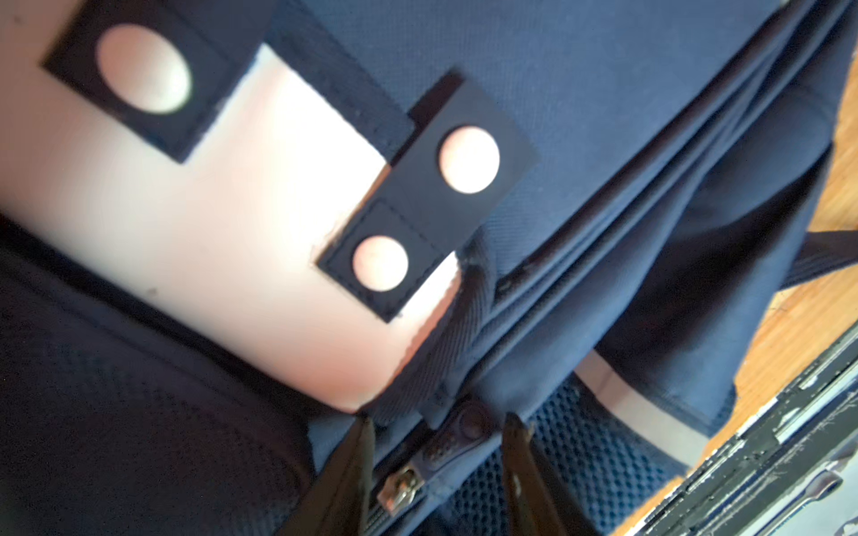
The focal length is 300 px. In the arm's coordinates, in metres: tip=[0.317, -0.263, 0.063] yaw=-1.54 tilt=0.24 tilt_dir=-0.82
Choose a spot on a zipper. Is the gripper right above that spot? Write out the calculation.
Zipper: pixel (466, 429)
Going straight down, the gripper lands at: (432, 429)
Gap right in the image: about 0.011 m
Gap up in the image: about 0.000 m
Image right, in the arm's axes = (cos(yaw), sin(yaw)) = (cos(-1.54), sin(-1.54)) = (0.031, -1.000)
Image up, in the arm's axes = (-sin(yaw), cos(yaw)) = (1.000, 0.031)
Move = gap right * image right + gap up * image up = 0.011 * (0.031, -1.000) + 0.000 * (1.000, 0.031) = (0.000, -0.011) m
Goal = tip + move = (0.317, -0.263) + (0.000, -0.011) = (0.317, -0.274) m
Length of the move = sqrt(0.000^2 + (-0.011)^2) = 0.011 m
Lined up (within 0.02 m)? 0.011 < 0.02, so yes
